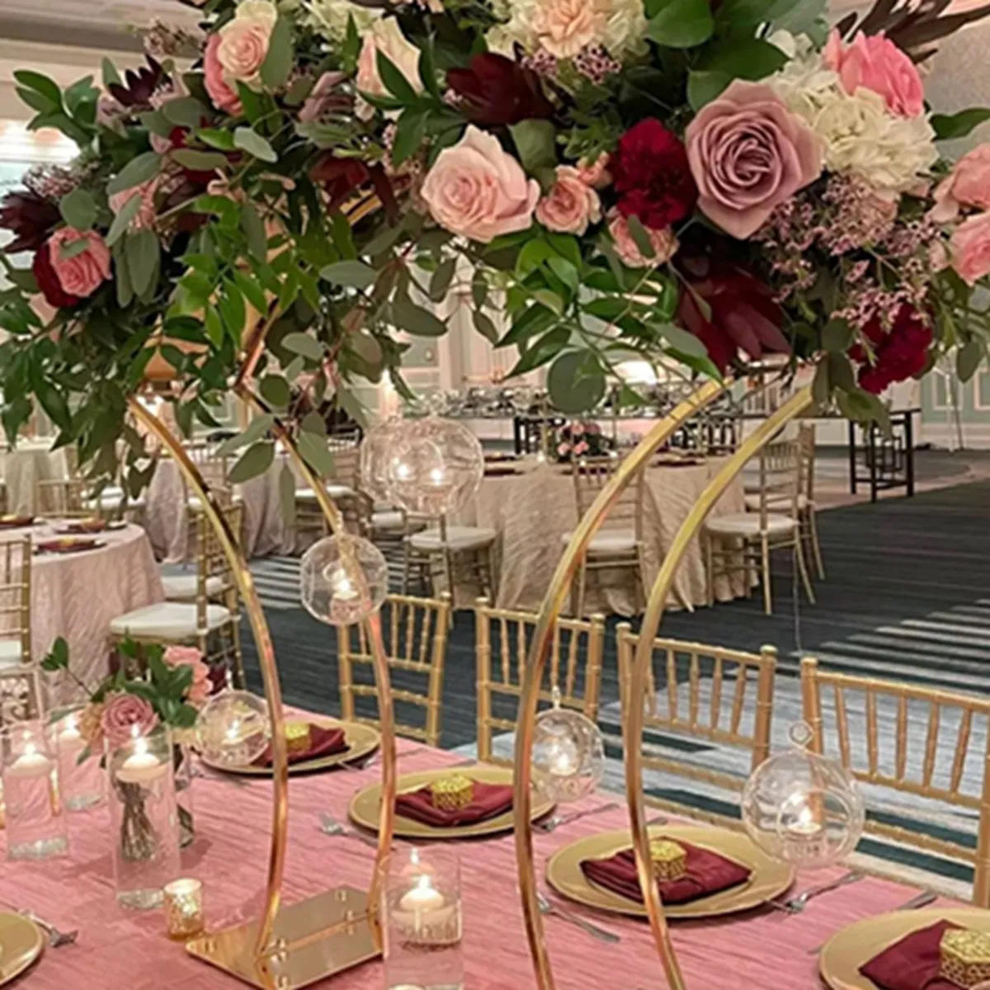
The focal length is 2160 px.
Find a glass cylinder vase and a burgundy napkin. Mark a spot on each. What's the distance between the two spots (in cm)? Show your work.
Glass cylinder vase: pixel (143, 817), depth ≈ 280.8 cm
Burgundy napkin: pixel (672, 892), depth ≈ 271.8 cm
Offset across the image ≈ 68.5 cm
Depth offset = 280.8 - 271.8 = 9.0 cm
Total distance = √(offset across the image² + depth offset²) = √(68.5² + 9.0²) = 69.1 cm
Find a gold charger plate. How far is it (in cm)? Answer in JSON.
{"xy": [695, 835], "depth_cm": 295.2}
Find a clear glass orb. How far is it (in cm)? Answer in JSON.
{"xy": [803, 805], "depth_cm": 245.3}
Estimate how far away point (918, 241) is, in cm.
197.9
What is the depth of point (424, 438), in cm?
262.2
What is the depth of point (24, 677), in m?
3.306
